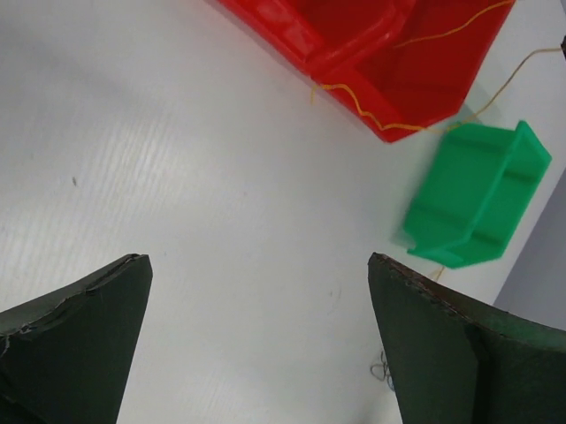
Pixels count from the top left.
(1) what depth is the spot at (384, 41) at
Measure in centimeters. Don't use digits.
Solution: Twenty-six centimetres
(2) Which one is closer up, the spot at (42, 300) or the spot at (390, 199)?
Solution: The spot at (42, 300)
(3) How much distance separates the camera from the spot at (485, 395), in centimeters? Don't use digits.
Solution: Seven centimetres
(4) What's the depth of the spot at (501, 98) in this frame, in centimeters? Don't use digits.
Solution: Fifty-three centimetres
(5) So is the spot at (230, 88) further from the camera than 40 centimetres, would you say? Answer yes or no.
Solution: No
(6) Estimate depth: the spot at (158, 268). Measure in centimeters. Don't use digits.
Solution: Thirty centimetres
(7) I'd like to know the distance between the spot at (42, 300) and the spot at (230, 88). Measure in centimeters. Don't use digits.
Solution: Twenty-three centimetres
